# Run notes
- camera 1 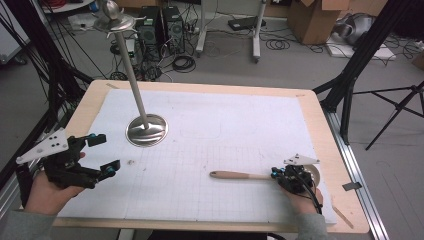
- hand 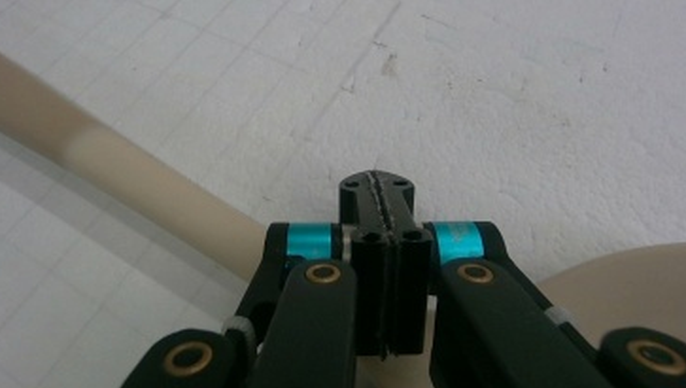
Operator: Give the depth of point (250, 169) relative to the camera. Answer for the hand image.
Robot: About 12.5 centimeters.
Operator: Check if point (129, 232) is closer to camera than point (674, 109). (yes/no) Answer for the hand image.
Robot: Yes.
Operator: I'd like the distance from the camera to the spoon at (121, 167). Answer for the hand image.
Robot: About 12.1 centimeters.
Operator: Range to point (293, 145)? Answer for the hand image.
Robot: About 12.9 centimeters.
